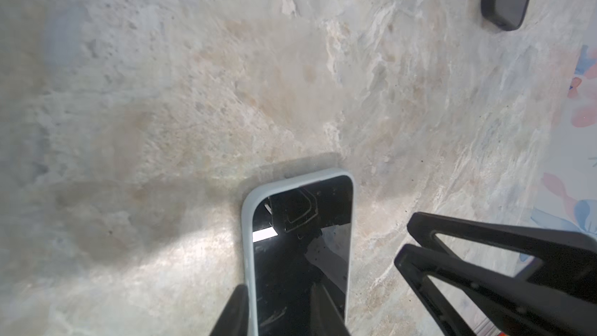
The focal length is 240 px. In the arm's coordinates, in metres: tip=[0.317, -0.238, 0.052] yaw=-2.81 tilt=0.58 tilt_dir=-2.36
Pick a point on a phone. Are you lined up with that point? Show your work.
Phone: at (298, 215)
Where the gripper would land: (241, 250)
Error right in the image ≈ 0.033 m
Error up in the image ≈ 0.012 m
Image right, in the arm's axes = (cos(yaw), sin(yaw)) = (cos(-2.81), sin(-2.81)) = (-0.946, -0.326)
Image up, in the arm's axes = (-sin(yaw), cos(yaw)) = (0.326, -0.946)
Move = error right · image right + error up · image up = 0.033 · (-0.946, -0.326) + 0.012 · (0.326, -0.946) = (-0.027, -0.022) m
Goal = tip + move = (0.317, -0.238) + (-0.027, -0.022) = (0.290, -0.260) m
Distance to move = √((-0.027)² + (-0.022)²) = 0.035 m
Lined up (within 0.02 m)? 0.035 ≥ 0.02, so no
